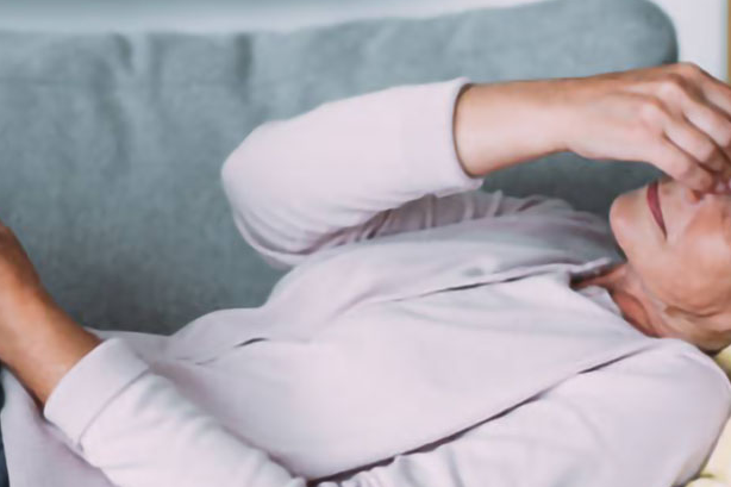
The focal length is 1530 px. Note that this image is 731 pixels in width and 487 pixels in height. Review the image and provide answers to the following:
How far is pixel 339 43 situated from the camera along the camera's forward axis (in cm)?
179

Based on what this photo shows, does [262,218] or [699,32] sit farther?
[699,32]

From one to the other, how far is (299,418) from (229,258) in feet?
1.37

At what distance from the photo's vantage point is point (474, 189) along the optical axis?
1.56m

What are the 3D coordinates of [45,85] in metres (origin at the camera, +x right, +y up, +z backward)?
(-0.36, 0.18, -1.74)

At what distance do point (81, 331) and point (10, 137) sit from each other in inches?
18.6

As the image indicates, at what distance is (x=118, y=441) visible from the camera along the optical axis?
1.18 m

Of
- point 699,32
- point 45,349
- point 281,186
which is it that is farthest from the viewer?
point 699,32

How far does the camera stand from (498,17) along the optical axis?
1.77m

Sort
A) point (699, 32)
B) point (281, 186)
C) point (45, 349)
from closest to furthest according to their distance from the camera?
point (45, 349), point (281, 186), point (699, 32)

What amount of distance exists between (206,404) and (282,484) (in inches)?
6.6

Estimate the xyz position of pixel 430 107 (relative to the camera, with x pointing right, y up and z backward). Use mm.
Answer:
(60, 125, -1402)

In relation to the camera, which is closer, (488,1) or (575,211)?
(575,211)

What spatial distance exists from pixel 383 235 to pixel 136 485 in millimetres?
487

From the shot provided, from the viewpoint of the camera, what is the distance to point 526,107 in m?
1.36

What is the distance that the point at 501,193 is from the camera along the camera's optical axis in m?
1.65

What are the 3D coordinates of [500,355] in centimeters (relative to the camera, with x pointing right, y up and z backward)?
(12, -10, -130)

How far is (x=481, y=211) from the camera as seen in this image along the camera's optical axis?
162cm

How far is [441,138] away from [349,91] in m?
0.37

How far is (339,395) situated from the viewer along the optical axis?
1.30m

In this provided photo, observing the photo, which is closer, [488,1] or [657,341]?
[657,341]

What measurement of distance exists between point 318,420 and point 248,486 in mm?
140

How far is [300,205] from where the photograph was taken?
4.93ft
